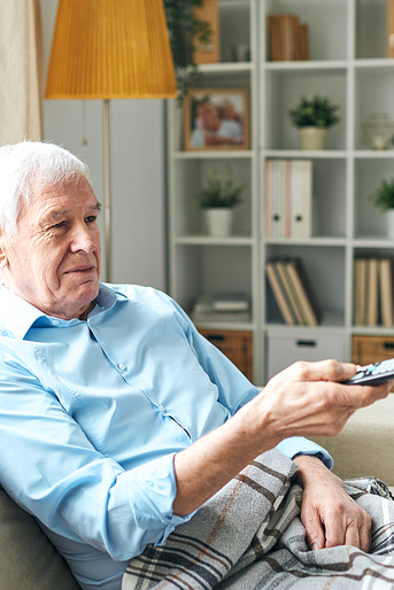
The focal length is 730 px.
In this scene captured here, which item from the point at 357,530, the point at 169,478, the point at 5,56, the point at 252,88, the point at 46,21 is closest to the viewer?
the point at 169,478

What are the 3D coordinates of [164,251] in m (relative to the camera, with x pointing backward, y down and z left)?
(-3.30, -0.20, 0.15)

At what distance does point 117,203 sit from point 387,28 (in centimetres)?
141

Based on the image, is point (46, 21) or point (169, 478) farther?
point (46, 21)

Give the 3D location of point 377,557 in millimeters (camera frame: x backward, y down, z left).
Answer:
(-1017, 361, -248)

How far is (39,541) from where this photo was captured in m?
1.08

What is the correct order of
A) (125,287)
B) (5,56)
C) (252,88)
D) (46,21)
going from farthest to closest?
(252,88)
(46,21)
(5,56)
(125,287)

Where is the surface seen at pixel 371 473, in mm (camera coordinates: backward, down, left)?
(-1543, 374, -367)

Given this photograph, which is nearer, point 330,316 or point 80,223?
point 80,223

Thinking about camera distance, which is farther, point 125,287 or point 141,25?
point 141,25

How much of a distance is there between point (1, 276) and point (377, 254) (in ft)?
7.81

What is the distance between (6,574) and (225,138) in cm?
249

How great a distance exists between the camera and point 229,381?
143cm

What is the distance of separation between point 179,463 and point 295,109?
2.49 m

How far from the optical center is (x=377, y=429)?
1.53m

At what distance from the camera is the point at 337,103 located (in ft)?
11.0

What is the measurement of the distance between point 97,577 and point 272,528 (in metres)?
0.27

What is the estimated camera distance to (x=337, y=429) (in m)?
0.90

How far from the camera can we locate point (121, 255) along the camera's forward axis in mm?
2723

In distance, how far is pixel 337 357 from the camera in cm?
314

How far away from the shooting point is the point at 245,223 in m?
3.58

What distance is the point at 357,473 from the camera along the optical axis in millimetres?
1535

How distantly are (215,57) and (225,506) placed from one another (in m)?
2.45
